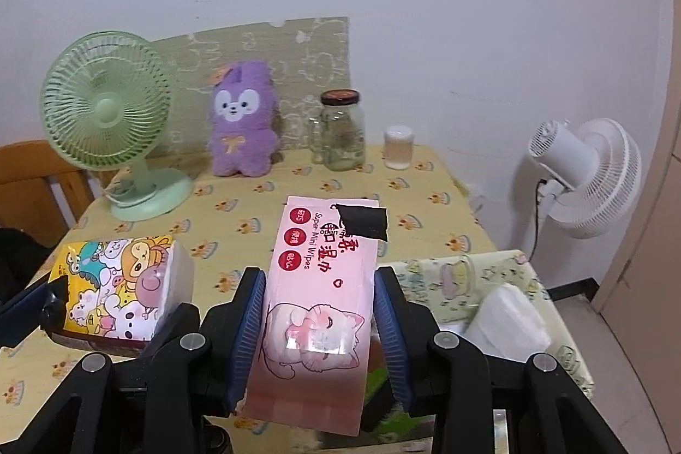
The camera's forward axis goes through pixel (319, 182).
Locate the packet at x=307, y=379 in 3D relative to the camera. Output x, y, z in cm, where the axes are x right, y down, z forward. (-0.4, 6.2, 9.9)
Give the purple plush toy's coordinates in the camera frame, in cm, with axes x right, y down, z forward. (-14.0, -9.8, 61.5)
